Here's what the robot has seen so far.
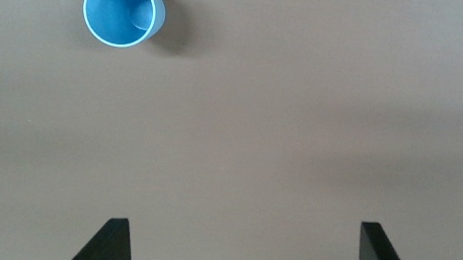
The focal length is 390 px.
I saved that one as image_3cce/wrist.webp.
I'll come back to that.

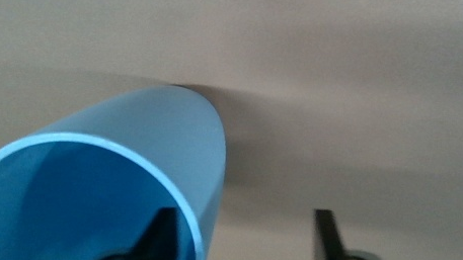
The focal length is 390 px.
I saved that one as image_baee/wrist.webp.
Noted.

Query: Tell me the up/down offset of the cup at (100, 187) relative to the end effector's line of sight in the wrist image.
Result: 10 mm up
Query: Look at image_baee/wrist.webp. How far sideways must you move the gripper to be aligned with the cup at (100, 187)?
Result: 71 mm to the left
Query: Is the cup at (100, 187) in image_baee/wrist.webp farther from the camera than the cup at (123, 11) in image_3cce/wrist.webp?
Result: no
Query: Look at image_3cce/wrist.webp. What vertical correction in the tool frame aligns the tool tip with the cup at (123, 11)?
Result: 117 mm up
